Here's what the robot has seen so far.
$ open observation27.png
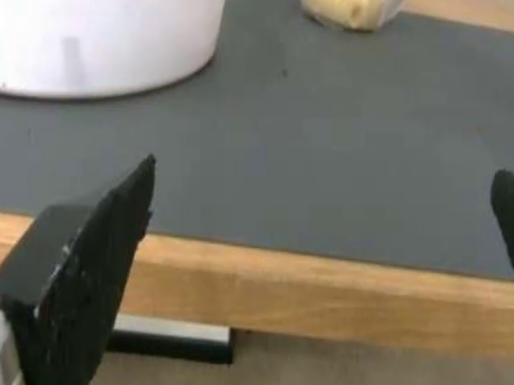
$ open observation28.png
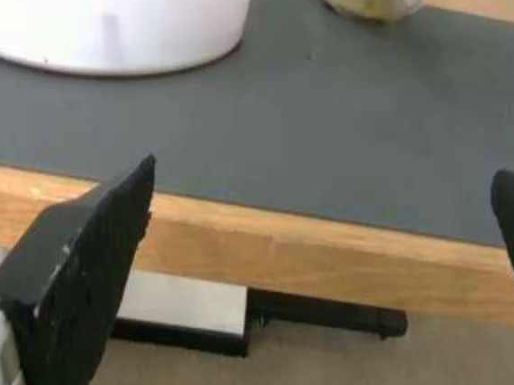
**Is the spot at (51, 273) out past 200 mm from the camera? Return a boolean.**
False

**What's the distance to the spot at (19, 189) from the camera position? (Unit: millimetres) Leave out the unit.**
202

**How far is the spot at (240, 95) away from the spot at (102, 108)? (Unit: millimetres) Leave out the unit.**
82

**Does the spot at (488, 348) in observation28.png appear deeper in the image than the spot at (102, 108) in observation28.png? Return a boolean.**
True

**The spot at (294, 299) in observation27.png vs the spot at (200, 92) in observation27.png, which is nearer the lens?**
spot at (294, 299) in observation27.png

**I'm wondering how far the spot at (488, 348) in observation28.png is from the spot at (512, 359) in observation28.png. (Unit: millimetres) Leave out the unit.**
65

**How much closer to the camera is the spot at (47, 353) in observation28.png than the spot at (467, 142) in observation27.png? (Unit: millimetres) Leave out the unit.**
208

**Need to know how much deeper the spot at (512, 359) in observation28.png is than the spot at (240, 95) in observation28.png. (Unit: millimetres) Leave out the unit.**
921

